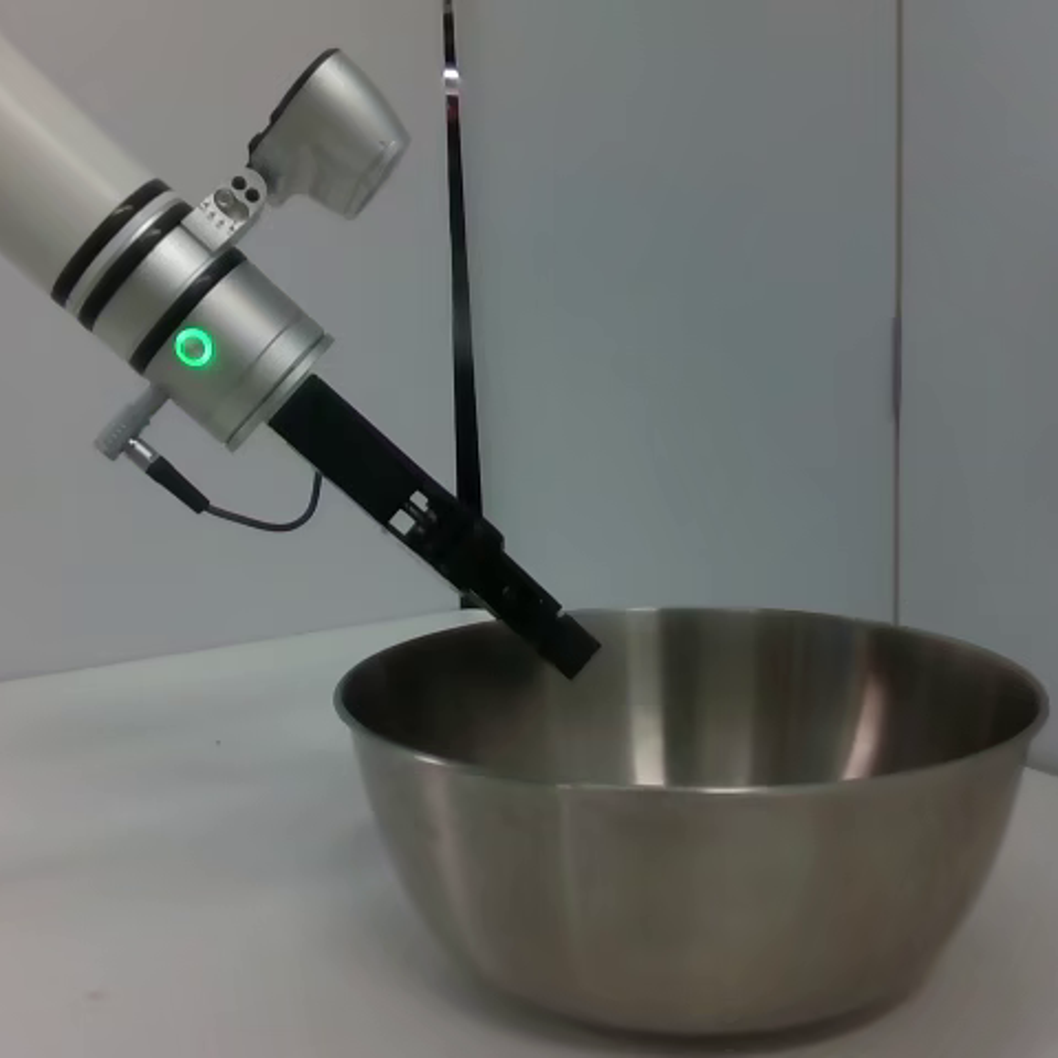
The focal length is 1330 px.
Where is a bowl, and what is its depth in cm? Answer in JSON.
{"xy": [684, 862], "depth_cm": 34.7}
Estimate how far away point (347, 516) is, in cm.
92.8
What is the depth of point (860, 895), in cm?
35.6
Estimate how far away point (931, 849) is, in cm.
36.0
